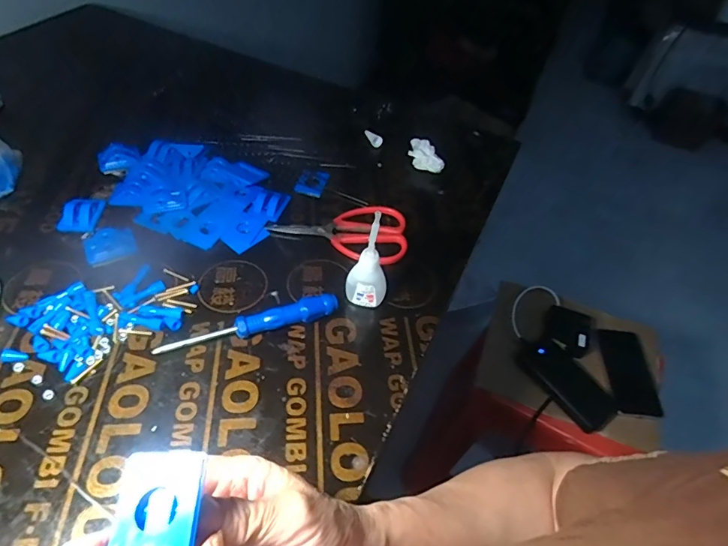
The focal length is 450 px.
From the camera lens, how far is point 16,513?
0.288 metres

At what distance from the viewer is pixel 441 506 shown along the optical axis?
0.305 m

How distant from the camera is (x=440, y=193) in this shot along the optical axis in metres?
0.541

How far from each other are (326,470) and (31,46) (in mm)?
823

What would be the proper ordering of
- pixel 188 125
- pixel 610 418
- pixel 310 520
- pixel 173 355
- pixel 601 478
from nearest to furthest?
pixel 310 520
pixel 601 478
pixel 173 355
pixel 188 125
pixel 610 418

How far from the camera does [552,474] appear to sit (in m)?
0.353

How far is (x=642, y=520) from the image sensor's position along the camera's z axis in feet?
0.765

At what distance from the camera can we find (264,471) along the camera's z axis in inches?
9.90

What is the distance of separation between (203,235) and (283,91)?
0.283 metres

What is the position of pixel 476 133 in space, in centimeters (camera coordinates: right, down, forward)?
(15.4, -19.2, 61.7)

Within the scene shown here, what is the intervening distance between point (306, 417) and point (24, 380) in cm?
21.8

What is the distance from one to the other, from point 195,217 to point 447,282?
27.2 centimetres

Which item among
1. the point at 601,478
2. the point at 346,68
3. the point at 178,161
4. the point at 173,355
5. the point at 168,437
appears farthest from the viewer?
the point at 346,68

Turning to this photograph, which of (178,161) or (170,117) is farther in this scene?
(170,117)

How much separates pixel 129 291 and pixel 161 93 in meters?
0.371

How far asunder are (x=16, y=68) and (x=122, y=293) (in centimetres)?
51.3

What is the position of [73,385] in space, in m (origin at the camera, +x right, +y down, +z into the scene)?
(-0.222, 0.086, 0.345)

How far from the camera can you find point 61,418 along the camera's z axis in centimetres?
33.0

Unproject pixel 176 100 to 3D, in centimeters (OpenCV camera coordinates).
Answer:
(-26.3, -24.2, 63.2)

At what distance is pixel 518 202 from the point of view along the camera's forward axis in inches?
54.92

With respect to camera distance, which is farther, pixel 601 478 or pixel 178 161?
pixel 178 161

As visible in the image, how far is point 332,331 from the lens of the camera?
1.317 feet

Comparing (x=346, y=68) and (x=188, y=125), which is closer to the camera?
(x=188, y=125)
